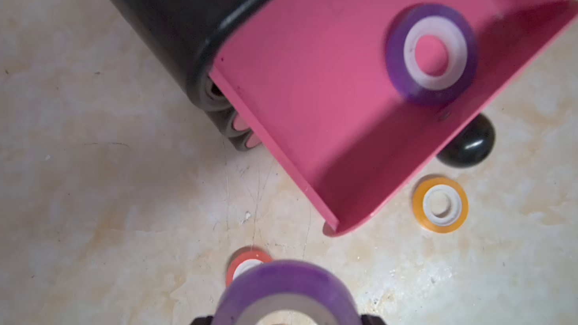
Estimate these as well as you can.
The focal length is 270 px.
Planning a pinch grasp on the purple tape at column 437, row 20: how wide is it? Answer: 5.6 centimetres
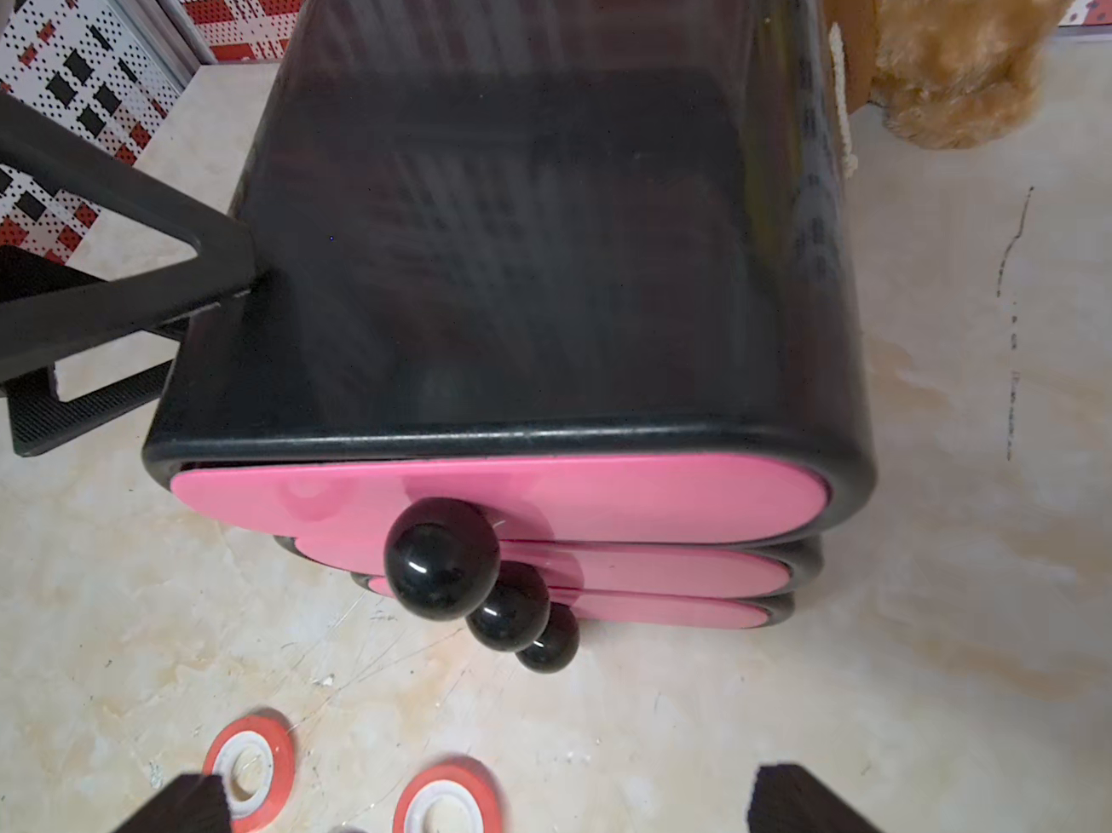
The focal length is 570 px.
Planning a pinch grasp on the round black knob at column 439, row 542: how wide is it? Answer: 2.8 centimetres
